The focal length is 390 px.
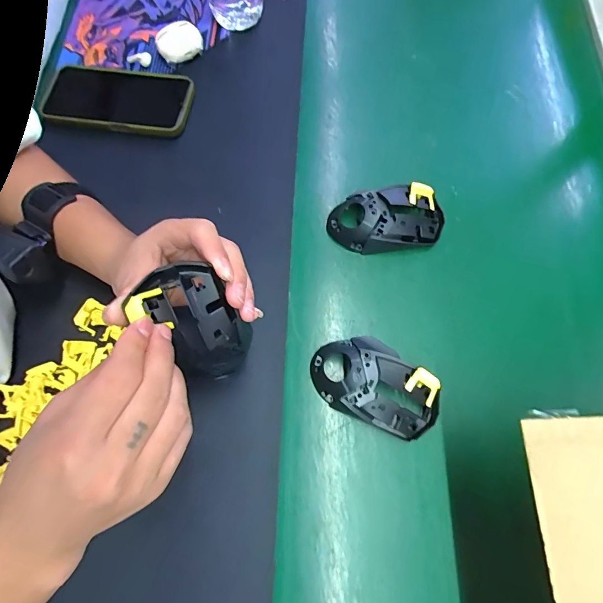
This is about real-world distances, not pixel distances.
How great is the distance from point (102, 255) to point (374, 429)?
0.28 metres

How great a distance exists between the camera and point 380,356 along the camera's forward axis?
345mm

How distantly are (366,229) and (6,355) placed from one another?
0.35 meters

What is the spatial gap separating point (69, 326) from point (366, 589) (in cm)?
35.3

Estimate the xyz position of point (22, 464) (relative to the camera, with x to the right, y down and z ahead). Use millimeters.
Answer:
(-143, 84, 202)

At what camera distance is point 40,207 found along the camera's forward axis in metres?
0.34

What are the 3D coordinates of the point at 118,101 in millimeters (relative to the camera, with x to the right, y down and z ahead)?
(-220, -240, 473)

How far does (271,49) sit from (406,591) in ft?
1.86

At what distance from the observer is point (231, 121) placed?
0.42 metres

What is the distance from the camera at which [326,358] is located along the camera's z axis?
0.36 m

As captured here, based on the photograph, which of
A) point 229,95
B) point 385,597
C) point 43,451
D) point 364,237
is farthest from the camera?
point 229,95

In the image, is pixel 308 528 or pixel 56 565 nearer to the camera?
pixel 56 565

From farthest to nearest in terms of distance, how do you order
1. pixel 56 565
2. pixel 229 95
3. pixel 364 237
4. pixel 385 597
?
pixel 229 95 > pixel 364 237 > pixel 385 597 > pixel 56 565

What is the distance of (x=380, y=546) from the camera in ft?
1.07

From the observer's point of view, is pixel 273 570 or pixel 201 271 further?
pixel 273 570

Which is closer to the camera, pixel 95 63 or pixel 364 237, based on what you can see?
pixel 364 237

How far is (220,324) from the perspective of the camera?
0.26 m

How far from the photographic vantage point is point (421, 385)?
1.138ft

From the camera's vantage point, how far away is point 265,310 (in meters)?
0.38

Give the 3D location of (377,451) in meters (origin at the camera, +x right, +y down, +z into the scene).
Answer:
(0.068, 0.134, 0.352)

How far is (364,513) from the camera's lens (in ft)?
1.09

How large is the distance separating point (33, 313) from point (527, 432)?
0.42 m

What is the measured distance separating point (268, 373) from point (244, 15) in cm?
44.7
